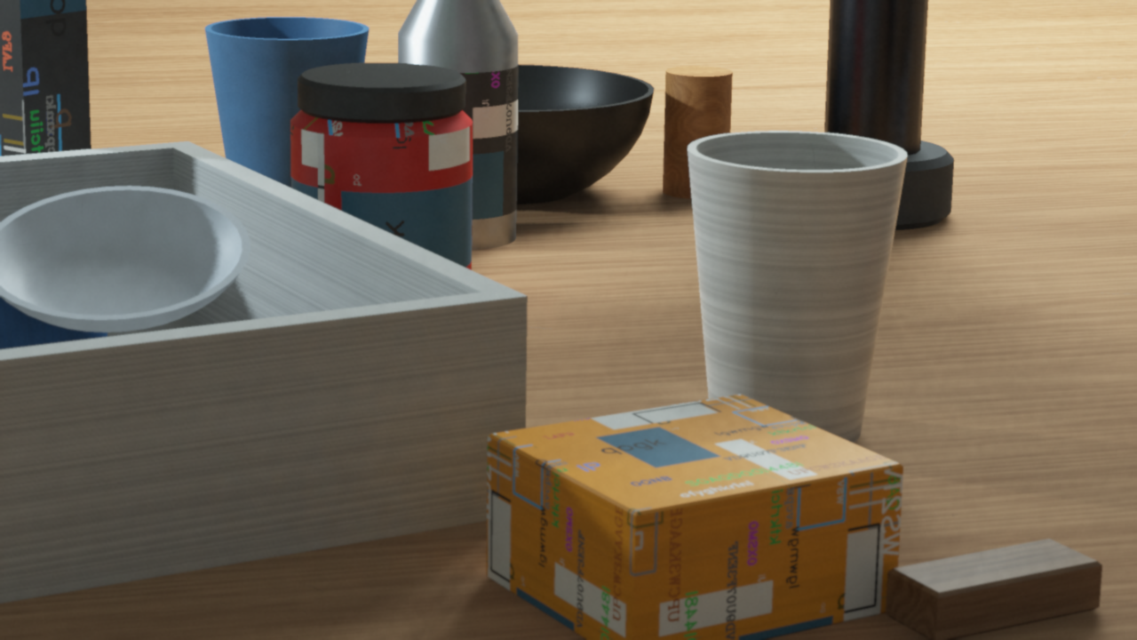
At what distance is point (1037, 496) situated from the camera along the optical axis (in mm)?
861

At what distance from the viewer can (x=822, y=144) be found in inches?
36.94

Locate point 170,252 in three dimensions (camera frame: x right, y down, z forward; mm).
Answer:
(-143, -24, 898)

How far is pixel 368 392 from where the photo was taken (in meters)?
0.794

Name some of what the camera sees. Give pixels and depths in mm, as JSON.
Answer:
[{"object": "cylinder", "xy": [692, 118], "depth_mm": 1323}, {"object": "block", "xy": [993, 589], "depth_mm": 734}]

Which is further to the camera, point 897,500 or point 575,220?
point 575,220

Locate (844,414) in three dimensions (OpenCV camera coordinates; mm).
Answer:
(100, 34, 906)

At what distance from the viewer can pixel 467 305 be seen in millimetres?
805

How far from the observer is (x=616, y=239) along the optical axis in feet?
4.056

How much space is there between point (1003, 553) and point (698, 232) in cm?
19.6

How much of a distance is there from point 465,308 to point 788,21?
4.089ft

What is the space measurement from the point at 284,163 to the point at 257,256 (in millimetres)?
292

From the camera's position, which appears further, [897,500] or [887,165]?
[887,165]

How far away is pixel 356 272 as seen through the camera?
0.903m

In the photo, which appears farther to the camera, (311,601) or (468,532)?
(468,532)

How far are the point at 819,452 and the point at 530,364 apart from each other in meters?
0.279

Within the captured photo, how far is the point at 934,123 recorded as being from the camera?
5.151 ft

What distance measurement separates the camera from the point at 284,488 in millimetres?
787
